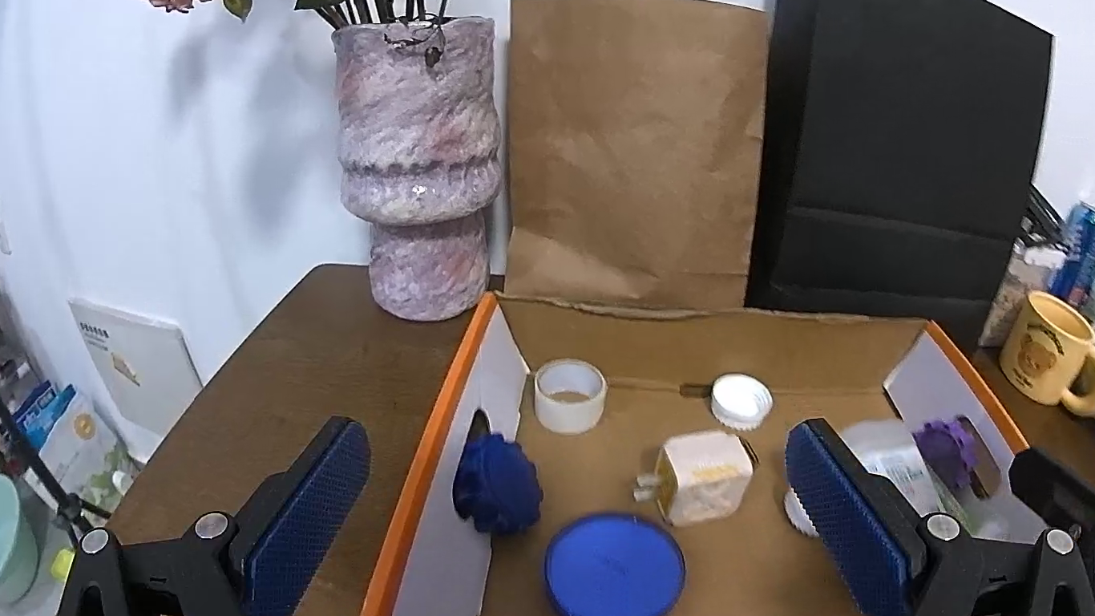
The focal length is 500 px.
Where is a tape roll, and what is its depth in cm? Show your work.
Pixel: (570, 395)
Edge pixels: (570, 358), (570, 435)
Size in the image = 435 − 358 = 77 px
Actual size ≈ 4.9 cm
Depth = focal length × actual size ÷ size in the image = 500 × 4.9 ÷ 77 = 31.8 cm
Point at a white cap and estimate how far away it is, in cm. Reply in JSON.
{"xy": [741, 401], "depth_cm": 30.6}
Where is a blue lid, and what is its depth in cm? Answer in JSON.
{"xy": [614, 573], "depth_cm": 19.8}
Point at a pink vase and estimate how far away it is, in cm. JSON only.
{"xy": [418, 184], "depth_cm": 32.7}
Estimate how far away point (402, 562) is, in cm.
14.8
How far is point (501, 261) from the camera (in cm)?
46.0
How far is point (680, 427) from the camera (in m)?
0.304
